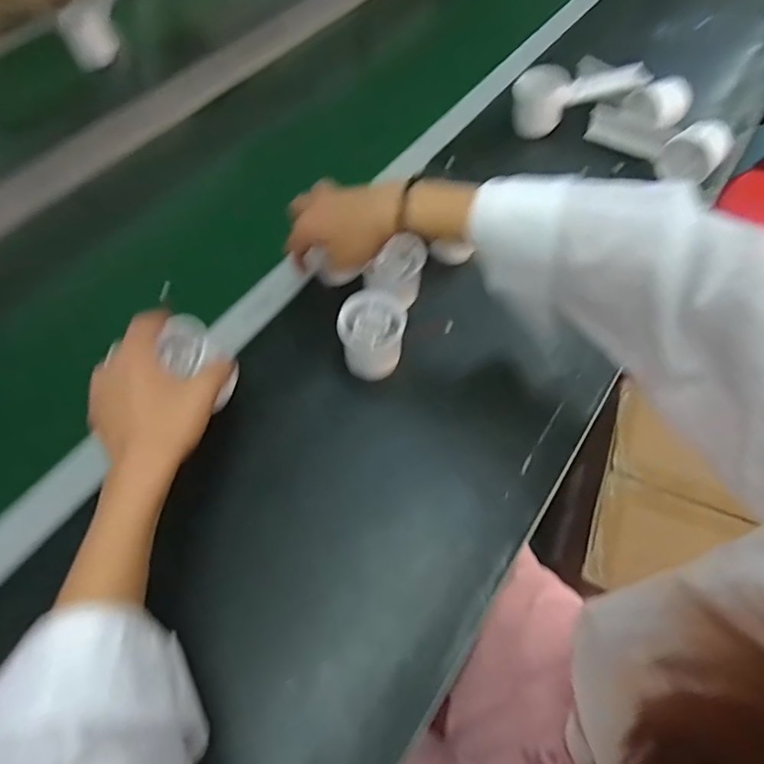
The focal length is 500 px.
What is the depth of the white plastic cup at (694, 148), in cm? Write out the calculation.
Edge pixels: (660, 179), (720, 120)
Physical span ≈ 9.7 cm
Span in the image = √((720 − 660)² + (179 − 120)²) = 84 px
Distance = focal length × physical span / span in the image = 500 × 9.7 / 84 = 57.7 cm
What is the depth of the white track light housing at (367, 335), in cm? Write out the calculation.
Edge pixels: (371, 289), (371, 381)
Physical span ≈ 8.2 cm
Span in the image = 381 − 289 = 92 px
Distance = focal length × physical span / span in the image = 500 × 8.2 / 92 = 44.6 cm
